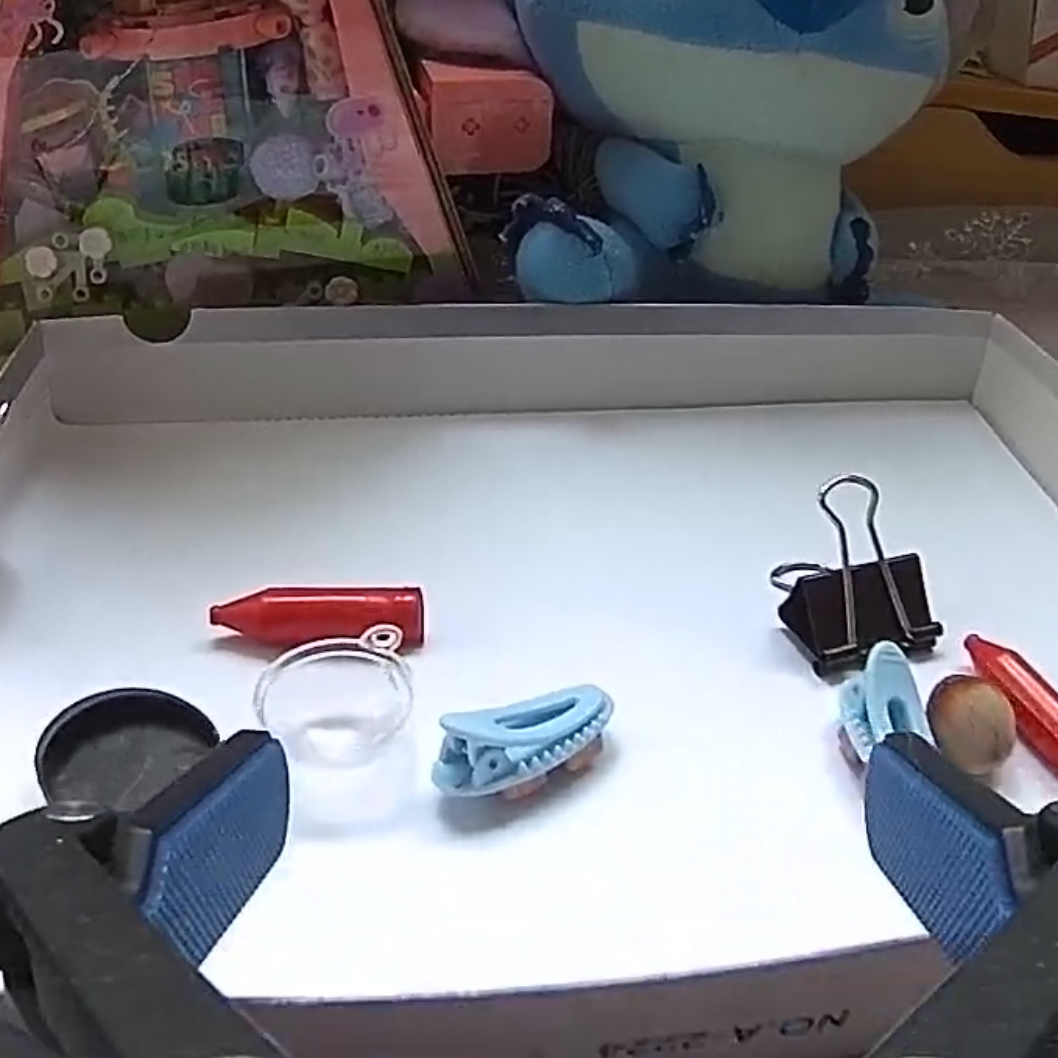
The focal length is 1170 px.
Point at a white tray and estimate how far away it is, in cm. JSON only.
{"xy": [532, 384], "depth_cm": 34.4}
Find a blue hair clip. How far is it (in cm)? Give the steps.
Pixel: (524, 739)
Edges: (434, 763), (607, 725)
Size in pixels = sqrt((607 - 434)^2 + (763 - 725)^2) = 177 px
Physical size ≈ 3.4 cm
Depth = focal length * physical size / size in pixels = 1170 * 3.4 / 177 = 22.5 cm
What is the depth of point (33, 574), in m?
0.258
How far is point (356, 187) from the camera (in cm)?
33.8
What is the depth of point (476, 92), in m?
0.358
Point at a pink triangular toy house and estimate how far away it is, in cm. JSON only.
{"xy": [189, 80], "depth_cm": 31.8}
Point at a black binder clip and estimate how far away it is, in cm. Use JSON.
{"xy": [859, 602], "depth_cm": 25.6}
